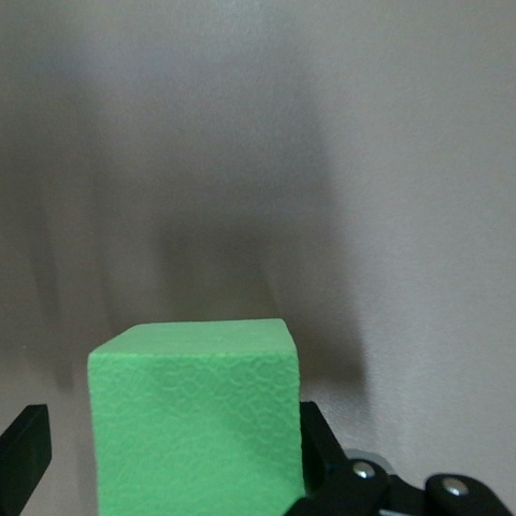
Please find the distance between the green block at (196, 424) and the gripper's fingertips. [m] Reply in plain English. approx 0.059 m
